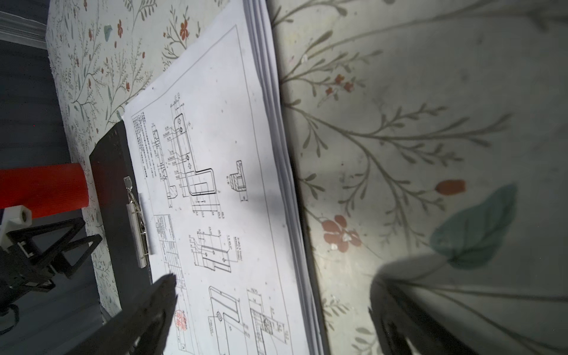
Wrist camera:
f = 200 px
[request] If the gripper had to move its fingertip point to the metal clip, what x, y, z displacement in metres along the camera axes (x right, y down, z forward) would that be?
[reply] (-0.170, -0.007, 0.152)
